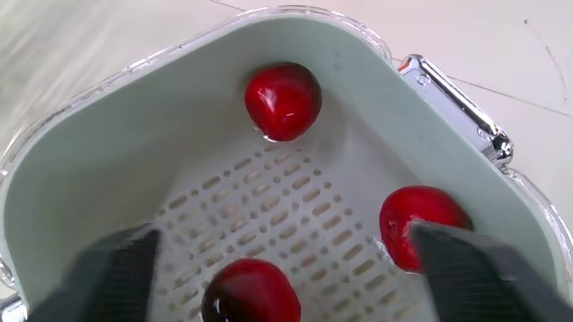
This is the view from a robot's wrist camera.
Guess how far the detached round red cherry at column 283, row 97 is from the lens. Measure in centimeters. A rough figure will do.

roughly 16 centimeters

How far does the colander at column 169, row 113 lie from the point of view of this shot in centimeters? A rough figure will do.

roughly 16 centimeters

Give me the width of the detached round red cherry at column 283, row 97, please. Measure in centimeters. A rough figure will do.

roughly 3 centimeters

